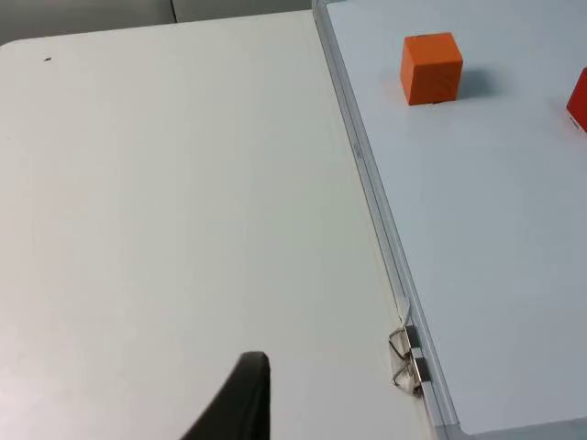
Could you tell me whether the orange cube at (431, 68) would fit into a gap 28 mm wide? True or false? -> False.
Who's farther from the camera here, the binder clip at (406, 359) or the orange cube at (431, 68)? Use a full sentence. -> Measured from the camera, the farther of the binder clip at (406, 359) and the orange cube at (431, 68) is the orange cube.
